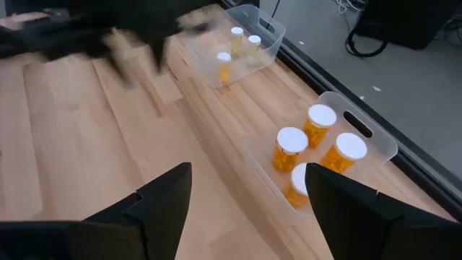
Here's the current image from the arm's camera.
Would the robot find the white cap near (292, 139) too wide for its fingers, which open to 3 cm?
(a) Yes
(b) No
a
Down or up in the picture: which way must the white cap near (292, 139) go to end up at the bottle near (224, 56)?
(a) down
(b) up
b
